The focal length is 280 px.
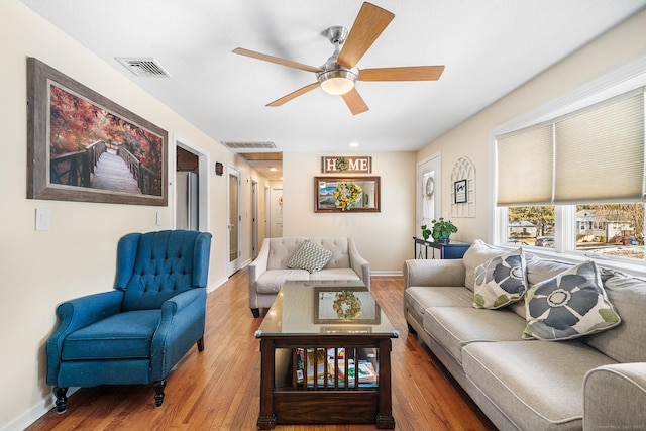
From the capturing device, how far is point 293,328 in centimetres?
155

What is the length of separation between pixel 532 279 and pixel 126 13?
3.10 m

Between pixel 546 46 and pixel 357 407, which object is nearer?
pixel 357 407

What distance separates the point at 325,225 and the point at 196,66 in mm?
3389

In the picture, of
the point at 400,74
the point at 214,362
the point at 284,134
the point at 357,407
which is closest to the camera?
the point at 357,407

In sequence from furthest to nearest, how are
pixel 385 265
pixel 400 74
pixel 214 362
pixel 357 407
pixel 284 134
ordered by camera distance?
pixel 385 265 > pixel 284 134 > pixel 214 362 > pixel 400 74 > pixel 357 407

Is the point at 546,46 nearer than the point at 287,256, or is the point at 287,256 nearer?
the point at 546,46

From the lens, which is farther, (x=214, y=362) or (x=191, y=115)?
(x=191, y=115)

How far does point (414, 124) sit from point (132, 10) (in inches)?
122

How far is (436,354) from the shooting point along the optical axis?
201cm

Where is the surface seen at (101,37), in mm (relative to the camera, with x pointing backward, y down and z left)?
(-1853, -1196, 1492)

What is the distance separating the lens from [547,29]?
1.74 m

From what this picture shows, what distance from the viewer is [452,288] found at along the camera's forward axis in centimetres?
257

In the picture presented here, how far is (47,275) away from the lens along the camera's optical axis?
5.48 ft

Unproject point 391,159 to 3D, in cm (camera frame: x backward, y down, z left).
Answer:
(-513, -104, -127)

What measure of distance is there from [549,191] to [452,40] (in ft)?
4.81

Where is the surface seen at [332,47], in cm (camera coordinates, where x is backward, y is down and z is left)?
(-196, -119, -7)

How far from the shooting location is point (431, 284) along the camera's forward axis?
8.74 feet

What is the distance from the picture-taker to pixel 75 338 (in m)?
1.61

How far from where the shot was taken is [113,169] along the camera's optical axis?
2205 mm

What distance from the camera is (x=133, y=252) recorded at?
90.1 inches

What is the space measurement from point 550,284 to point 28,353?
3.02 meters

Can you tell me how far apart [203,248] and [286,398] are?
4.31 ft
